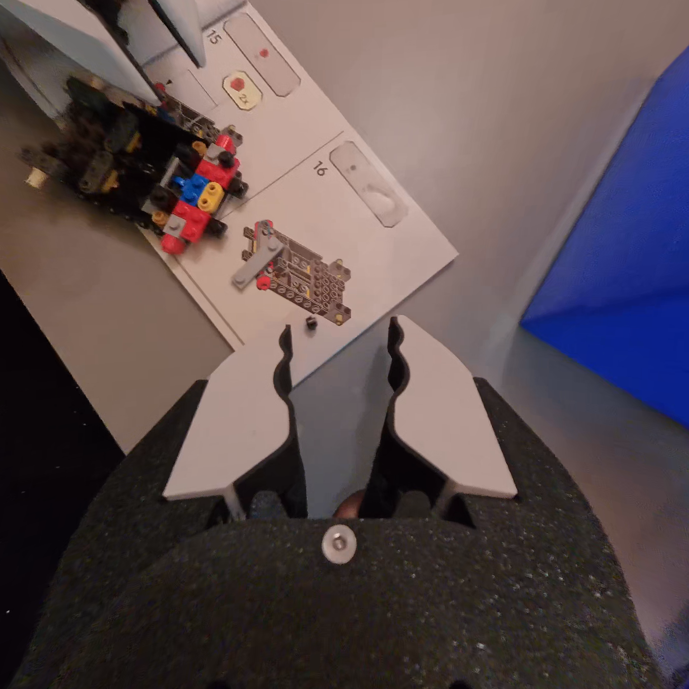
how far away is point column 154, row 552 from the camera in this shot 5.2 centimeters
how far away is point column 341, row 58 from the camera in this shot 16.9 centimeters
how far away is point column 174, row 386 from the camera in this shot 15.0 centimeters
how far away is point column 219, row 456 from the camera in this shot 6.9 centimeters
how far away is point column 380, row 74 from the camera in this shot 17.0 centimeters
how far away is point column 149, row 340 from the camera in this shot 15.1 centimeters
